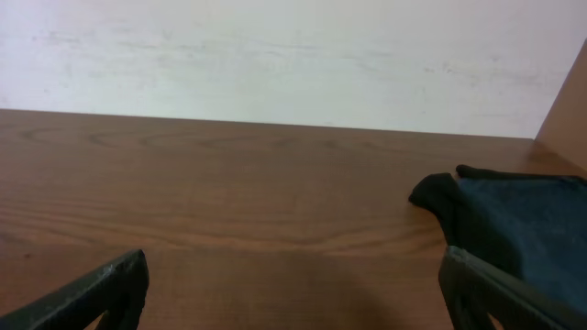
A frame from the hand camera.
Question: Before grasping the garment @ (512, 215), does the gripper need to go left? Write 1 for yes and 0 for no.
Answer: 0

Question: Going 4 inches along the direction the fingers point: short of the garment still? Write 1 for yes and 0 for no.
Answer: 1

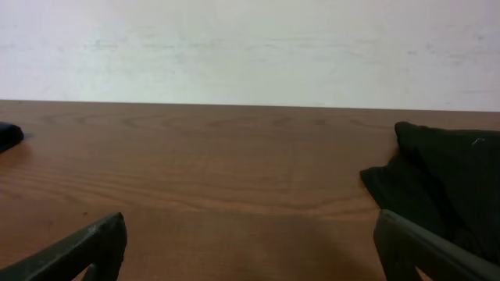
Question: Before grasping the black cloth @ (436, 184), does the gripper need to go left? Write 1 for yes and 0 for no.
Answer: 0

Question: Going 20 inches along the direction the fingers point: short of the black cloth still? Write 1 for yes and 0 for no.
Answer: 0

